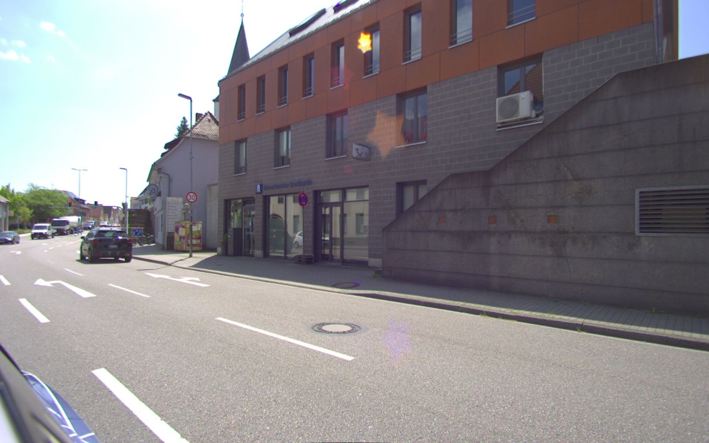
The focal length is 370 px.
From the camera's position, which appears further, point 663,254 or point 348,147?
point 348,147

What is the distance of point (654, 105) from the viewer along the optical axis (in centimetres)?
656

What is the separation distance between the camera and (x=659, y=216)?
255 inches

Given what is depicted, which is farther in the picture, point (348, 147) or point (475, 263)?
point (348, 147)

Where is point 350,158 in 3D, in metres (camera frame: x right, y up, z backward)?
(0.08, 2.30, -14.03)

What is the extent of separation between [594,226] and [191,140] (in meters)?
25.7

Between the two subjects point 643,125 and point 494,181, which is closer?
point 643,125

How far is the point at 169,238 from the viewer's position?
25072mm

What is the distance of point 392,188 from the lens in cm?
1274

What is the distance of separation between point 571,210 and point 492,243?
1724mm

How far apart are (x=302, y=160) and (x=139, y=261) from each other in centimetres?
976

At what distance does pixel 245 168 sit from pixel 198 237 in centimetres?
706

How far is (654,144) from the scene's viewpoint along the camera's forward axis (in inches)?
256

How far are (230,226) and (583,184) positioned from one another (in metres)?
17.3

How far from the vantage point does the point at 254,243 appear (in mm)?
21843

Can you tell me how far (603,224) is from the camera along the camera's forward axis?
275 inches

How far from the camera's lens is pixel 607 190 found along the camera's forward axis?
6.97m

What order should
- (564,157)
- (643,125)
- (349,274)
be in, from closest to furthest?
(643,125)
(564,157)
(349,274)

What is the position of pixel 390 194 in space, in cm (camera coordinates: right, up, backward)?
(142, 87, -1276)

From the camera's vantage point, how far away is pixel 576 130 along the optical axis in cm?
726

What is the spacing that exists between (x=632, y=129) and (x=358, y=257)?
30.4ft

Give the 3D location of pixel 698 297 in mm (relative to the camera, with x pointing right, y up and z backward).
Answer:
(5798, -1246, -6117)

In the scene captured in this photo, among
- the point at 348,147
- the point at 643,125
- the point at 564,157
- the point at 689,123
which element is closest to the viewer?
the point at 689,123
